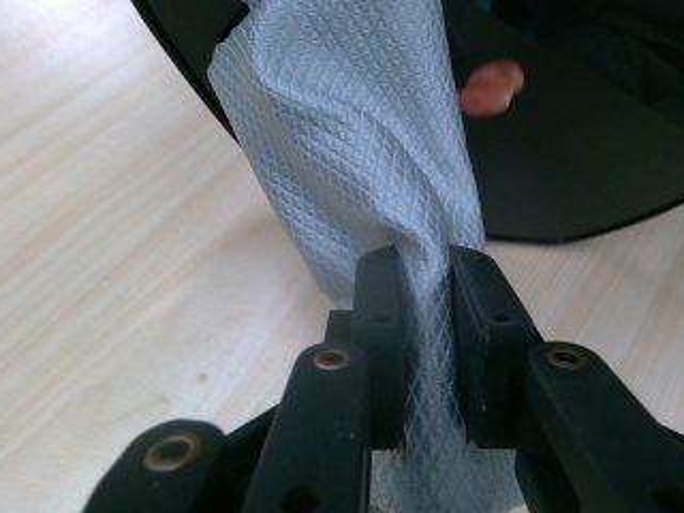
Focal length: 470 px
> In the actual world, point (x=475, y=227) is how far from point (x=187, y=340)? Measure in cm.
Around 12.4 cm.
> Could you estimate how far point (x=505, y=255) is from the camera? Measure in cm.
Around 19.8 cm.
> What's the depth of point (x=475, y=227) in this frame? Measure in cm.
Around 10.7 cm.
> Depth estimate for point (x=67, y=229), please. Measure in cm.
Around 19.7 cm.
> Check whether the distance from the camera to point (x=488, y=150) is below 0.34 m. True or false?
True.
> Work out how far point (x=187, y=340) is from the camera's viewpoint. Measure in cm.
Around 18.2 cm.
